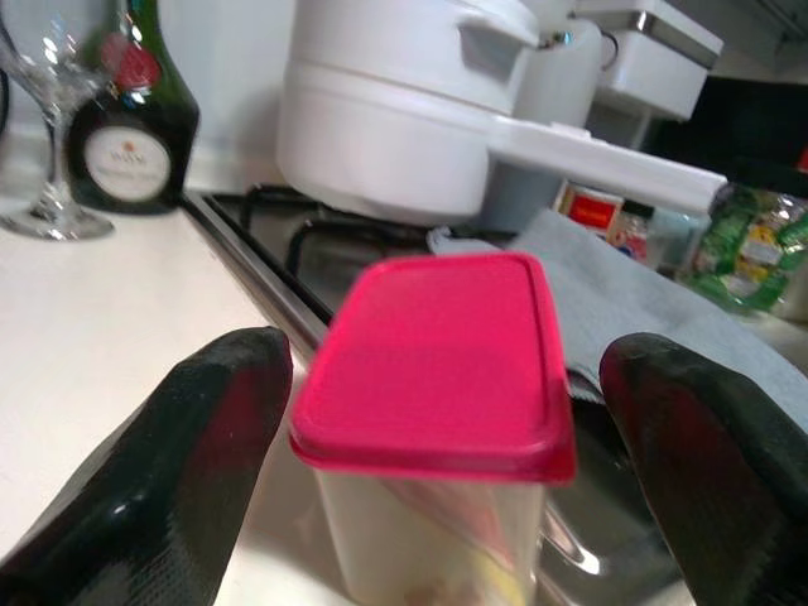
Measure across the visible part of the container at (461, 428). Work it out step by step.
True size: about 6.1 cm
Edges: (289, 428), (573, 428)
Apparent size = 573 - 289 = 284 px
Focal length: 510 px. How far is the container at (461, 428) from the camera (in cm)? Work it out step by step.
Distance = focal length * true size / apparent size = 510 * 6.1 / 284 = 11.0 cm
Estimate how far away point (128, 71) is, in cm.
36.4
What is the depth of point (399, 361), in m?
0.13
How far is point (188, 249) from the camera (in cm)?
36.9
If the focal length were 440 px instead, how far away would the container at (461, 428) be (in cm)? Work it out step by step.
Distance = focal length * true size / apparent size = 440 * 6.1 / 284 = 9.5 cm
